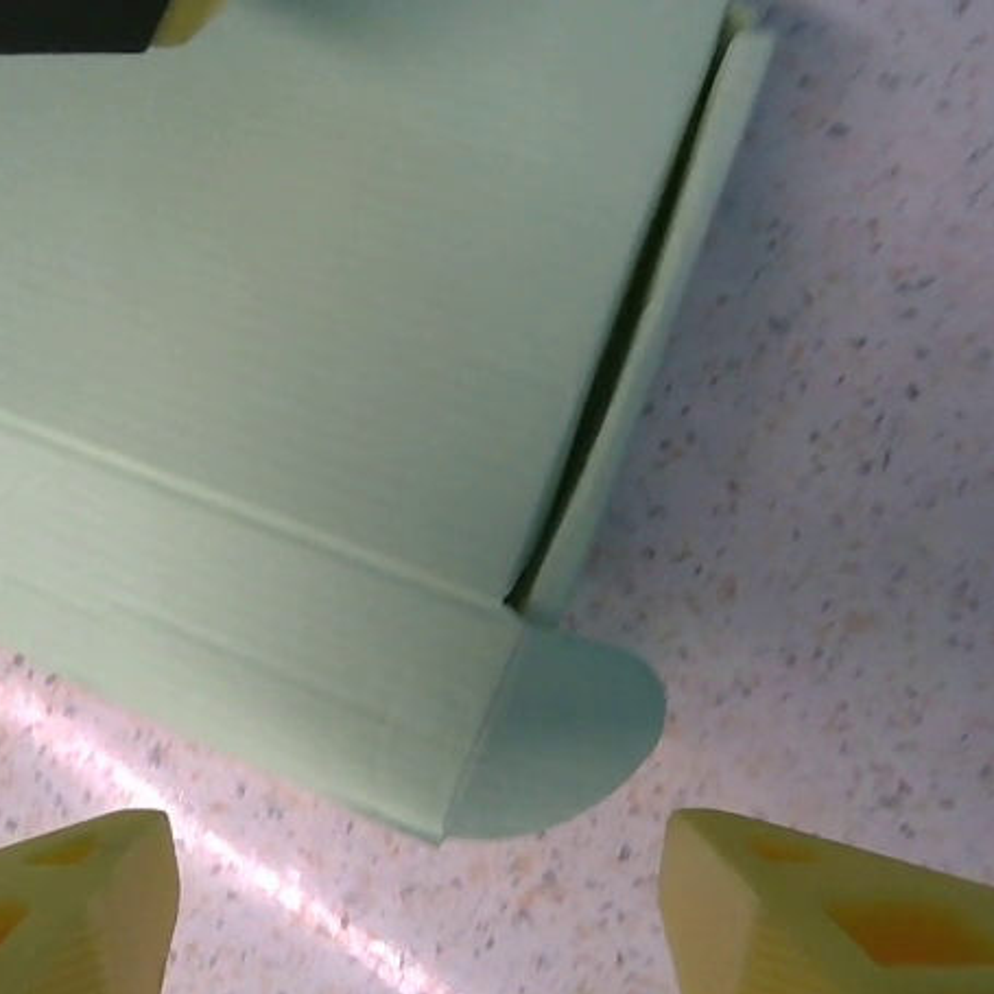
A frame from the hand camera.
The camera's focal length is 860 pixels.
Relative to the gripper's current aim, how far over and up or down is the paper box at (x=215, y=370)?
Answer: Left 3.3 centimeters and up 3.4 centimeters
How far ahead of the fingertips is the paper box, measured along the gripper's pointing direction?
Answer: About 7.0 centimeters
